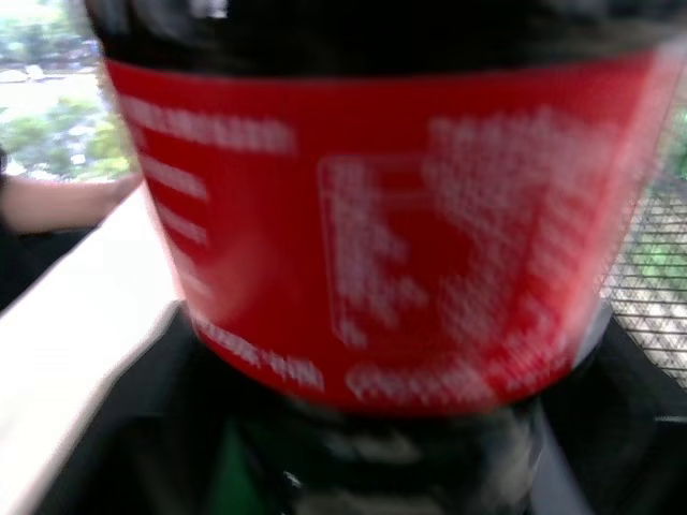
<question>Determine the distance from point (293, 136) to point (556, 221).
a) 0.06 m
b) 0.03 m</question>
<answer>b</answer>
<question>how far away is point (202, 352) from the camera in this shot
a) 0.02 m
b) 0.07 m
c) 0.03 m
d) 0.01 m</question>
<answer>b</answer>
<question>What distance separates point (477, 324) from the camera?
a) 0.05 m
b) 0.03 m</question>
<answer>a</answer>
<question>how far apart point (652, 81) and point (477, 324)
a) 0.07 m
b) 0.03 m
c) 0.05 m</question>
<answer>b</answer>
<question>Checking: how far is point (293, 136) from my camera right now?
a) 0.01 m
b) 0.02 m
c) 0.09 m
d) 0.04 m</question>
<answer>d</answer>
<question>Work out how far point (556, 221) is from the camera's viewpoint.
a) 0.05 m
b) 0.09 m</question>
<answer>a</answer>
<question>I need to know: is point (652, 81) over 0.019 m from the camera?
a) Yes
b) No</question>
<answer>a</answer>
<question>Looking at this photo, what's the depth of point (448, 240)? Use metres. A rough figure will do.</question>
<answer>0.05 m.</answer>
